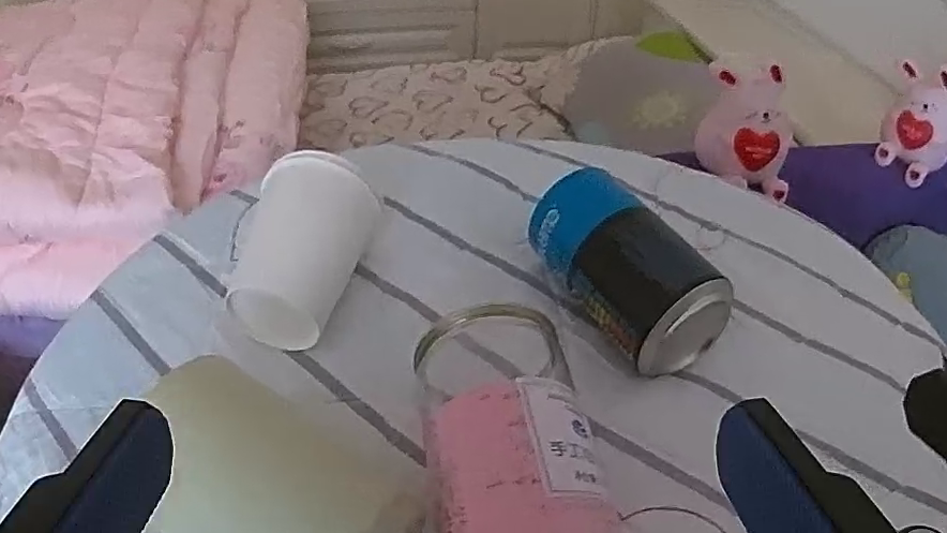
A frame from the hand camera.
Query: Is the 6.2 inches finger gap too small to fit the white cup?
[1] Yes
[2] No
Result: [2] No
Query: Which way, right or left, should the white cup be shifted to be centred horizontally in the image?
[1] right
[2] left
Result: [1] right
